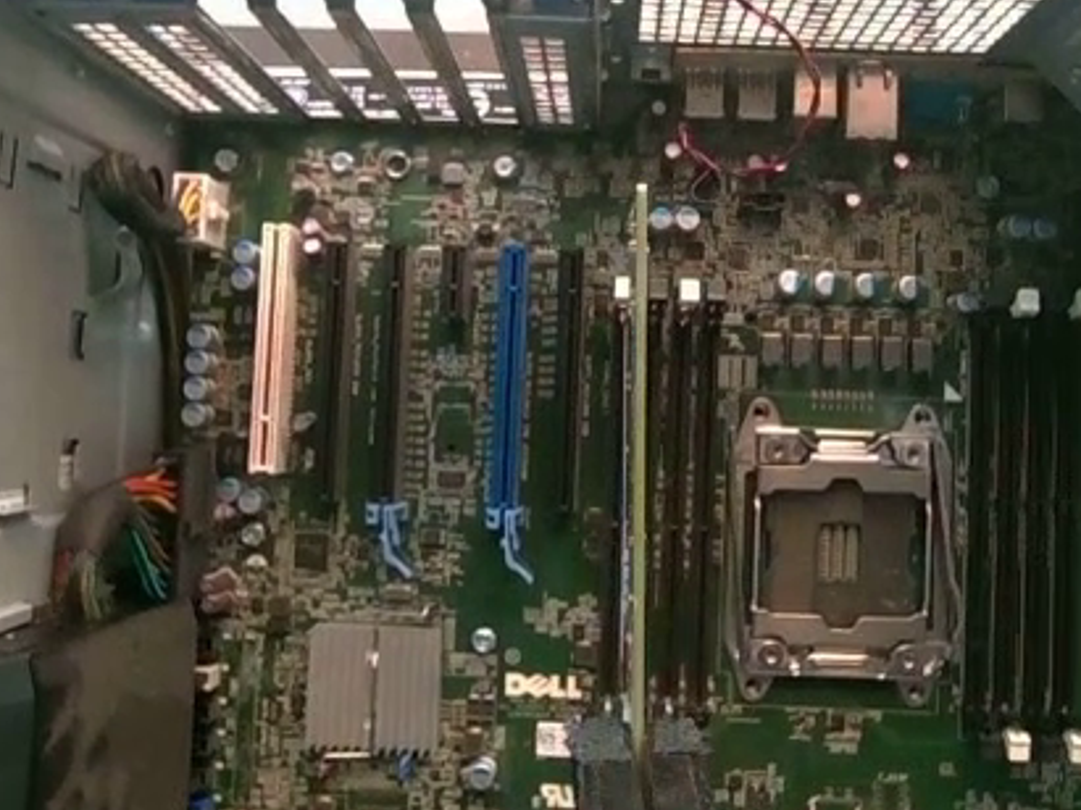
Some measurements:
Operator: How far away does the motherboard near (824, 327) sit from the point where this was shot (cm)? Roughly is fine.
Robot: roughly 36 cm
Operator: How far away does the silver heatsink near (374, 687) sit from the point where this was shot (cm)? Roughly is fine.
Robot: roughly 35 cm
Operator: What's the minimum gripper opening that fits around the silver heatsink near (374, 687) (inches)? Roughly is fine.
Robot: roughly 2 in
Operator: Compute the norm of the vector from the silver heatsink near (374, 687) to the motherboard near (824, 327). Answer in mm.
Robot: roughly 197 mm
